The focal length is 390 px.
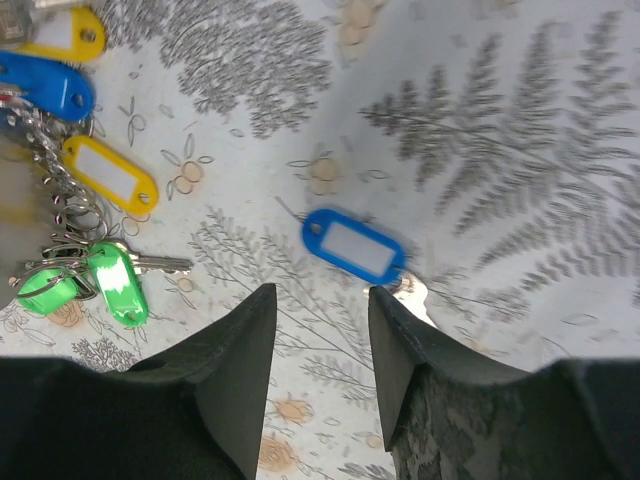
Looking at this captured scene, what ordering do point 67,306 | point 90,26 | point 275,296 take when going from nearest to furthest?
point 275,296, point 90,26, point 67,306

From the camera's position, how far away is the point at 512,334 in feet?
0.581

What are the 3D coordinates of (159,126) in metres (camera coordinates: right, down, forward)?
(-0.072, -0.052, 0.171)

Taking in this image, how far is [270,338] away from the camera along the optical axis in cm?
12.8

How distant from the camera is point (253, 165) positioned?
17.0 centimetres

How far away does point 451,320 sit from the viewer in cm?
18.0

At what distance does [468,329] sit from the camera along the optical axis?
0.590ft

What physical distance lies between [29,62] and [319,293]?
0.159 metres

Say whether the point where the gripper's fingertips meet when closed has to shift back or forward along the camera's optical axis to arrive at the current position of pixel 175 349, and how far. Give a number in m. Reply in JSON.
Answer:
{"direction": "back", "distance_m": 0.064}

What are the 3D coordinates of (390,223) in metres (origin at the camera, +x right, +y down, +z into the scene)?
(0.029, -0.009, 0.169)

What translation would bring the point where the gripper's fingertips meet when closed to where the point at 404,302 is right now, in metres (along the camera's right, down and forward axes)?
(0.038, 0.008, 0.031)

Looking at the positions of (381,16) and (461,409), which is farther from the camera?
(381,16)

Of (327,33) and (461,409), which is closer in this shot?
(461,409)

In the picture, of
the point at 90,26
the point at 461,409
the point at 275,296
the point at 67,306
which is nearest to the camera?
the point at 461,409

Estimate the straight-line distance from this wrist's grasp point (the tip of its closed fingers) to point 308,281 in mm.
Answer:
36

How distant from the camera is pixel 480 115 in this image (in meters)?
0.148

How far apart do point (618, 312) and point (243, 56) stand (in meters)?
0.189

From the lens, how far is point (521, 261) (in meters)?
0.165

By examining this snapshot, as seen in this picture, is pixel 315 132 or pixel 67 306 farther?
pixel 67 306

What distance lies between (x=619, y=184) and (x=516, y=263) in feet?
0.156

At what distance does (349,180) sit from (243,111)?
53 millimetres

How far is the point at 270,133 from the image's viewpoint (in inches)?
6.44

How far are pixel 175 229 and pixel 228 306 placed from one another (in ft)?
0.151

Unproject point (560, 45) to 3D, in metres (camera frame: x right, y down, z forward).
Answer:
(0.083, -0.070, 0.136)

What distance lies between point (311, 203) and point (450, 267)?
0.219ft

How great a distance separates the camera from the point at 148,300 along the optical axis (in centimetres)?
20.5

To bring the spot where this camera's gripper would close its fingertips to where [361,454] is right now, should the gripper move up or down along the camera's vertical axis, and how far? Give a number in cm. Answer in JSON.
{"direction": "down", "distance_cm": 9.9}
